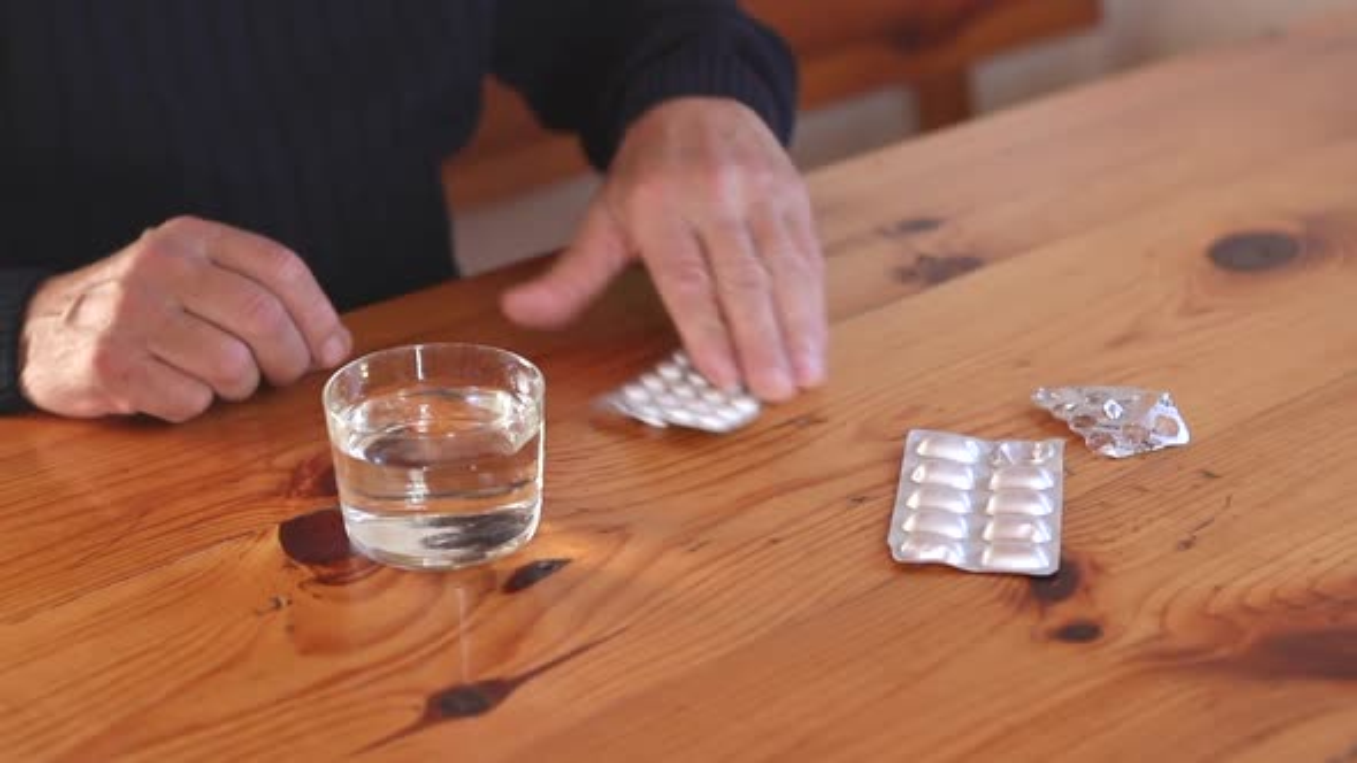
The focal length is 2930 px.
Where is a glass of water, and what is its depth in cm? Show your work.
Location: (438, 453)
Opposite edges: (419, 345), (456, 566)
Span in pixels = sqrt((456 - 419)**2 + (566 - 345)**2) = 224 px
Actual span ~ 8.0 cm
Distance from the camera = focal length * actual span / span in pixels = 2930 * 8.0 / 224 = 104.6 cm
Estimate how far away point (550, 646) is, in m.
1.000
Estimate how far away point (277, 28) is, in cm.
140.6
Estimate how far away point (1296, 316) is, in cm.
120.8
